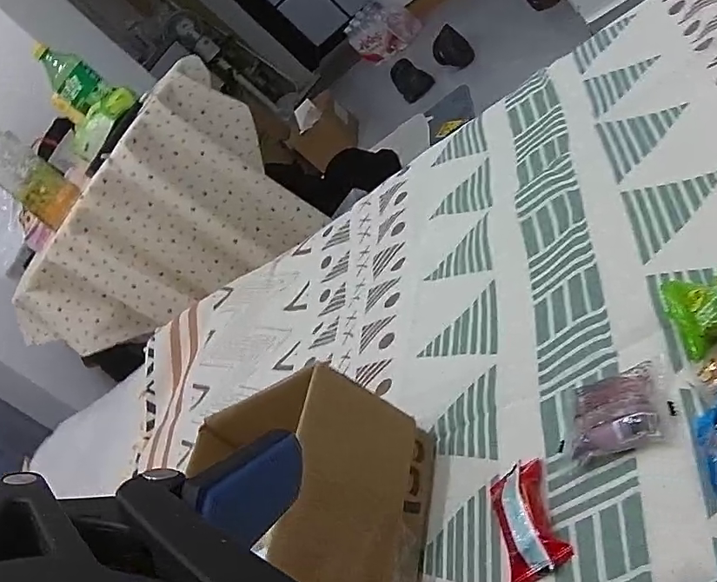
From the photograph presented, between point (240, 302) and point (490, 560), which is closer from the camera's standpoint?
point (490, 560)

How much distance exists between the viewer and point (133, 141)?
974 millimetres

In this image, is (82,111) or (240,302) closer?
(240,302)

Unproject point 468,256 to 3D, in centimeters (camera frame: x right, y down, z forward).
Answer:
(8.5, -2.7, 50.2)

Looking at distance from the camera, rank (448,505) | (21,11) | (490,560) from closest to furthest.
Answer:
(490,560)
(448,505)
(21,11)

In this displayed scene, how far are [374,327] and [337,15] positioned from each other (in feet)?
9.955

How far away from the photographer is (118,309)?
1.074 m

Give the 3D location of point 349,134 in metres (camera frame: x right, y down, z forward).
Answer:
(-0.041, -0.539, 2.209)

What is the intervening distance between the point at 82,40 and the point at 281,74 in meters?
1.718

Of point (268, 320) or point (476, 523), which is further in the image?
point (268, 320)

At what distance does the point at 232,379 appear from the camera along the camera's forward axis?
74.2 centimetres

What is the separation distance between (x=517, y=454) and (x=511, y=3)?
1969mm

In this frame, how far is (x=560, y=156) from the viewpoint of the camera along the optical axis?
47.7cm

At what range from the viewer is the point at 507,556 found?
30.7 cm

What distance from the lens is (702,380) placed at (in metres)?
0.262

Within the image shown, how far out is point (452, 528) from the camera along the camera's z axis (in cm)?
34.9

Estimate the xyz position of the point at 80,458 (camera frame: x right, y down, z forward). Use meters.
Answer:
(-0.518, 0.296, 1.079)

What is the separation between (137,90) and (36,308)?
3.237 ft

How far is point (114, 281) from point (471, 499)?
0.800m

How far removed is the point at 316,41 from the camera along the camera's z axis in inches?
131.09

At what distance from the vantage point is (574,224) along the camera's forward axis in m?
0.423

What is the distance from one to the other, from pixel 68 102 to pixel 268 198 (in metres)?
0.475

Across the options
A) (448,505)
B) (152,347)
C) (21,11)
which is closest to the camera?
(448,505)
